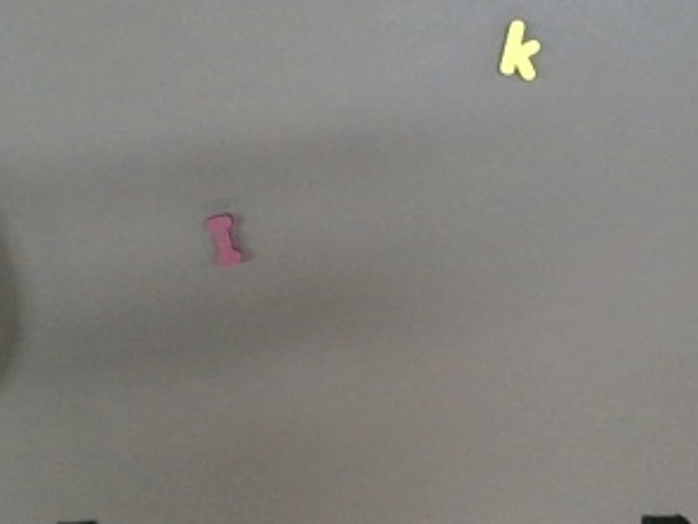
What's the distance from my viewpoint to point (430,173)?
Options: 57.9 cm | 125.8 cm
57.9 cm

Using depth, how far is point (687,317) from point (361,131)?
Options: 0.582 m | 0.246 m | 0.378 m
0.246 m

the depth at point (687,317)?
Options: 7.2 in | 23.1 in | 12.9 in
23.1 in

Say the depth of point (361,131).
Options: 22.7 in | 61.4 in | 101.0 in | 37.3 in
22.7 in

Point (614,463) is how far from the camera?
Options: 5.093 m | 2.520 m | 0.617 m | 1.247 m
0.617 m

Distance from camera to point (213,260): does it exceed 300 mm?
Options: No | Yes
Yes

